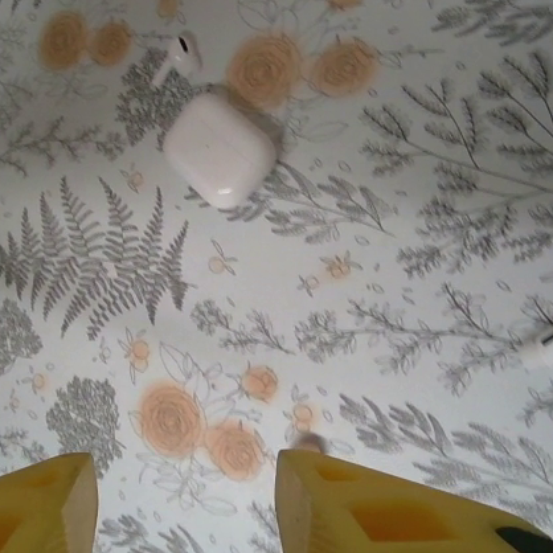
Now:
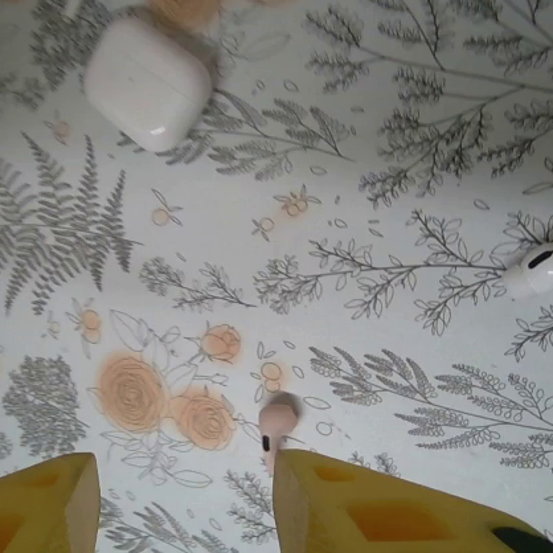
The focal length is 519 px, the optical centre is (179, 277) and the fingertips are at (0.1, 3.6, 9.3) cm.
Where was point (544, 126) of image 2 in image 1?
out of view
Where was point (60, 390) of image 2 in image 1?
[102, 411]
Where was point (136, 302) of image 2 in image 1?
[185, 338]
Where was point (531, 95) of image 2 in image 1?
[551, 198]
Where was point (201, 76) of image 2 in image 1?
[268, 149]
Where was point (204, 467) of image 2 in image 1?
[231, 496]
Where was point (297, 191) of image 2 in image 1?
[341, 255]
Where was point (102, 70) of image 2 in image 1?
[181, 135]
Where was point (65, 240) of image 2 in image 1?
[126, 275]
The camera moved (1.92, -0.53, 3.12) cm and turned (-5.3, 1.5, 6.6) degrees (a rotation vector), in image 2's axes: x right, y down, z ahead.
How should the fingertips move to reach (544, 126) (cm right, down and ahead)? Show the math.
Match in image 1: out of view, so can't triangulate
Depth ~ 17.6 cm
Right of the camera ~ 12.6 cm
Down from the camera ~ -5.2 cm
Offset = (right, down, depth) - fingertips = (12.6, -5.2, 17.6) - (0.1, 3.6, 9.3) = (12.5, -8.8, 8.3) cm
Between the fingers? no
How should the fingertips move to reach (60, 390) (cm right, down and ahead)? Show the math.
Match in image 1: (102, 411)
Lens distortion: small
Corrected for the turn = (102, 411) rotated by (5.3, -1.5, -6.6) degrees = (103, 370)
Disparity in x = 103 - 60 = 43 px
Pixels from centre = 103 - 179 = -76 px
Depth = (focal length * move right - pixels from centre * move ahead) / disparity = (519 * 1.92 - (-76) * 3.12) / 43 = (996.48 - (-237.12)) / 43 = 1233.6 / 43 = 28.7 cm
Right of the camera = (x - centre x) * depth / focal length = (60 - 179) * 28.7 / 519 = -6.6 cm
Down from the camera = (y - centre y) * depth / focal length = (390 - 277) * 28.7 / 519 = 6.2 cm
Offset = (right, down, depth) - fingertips = (-6.6, 6.2, 28.7) - (0.1, 3.6, 9.3) = (-6.7, 2.6, 19.4) cm
Between the fingers? no
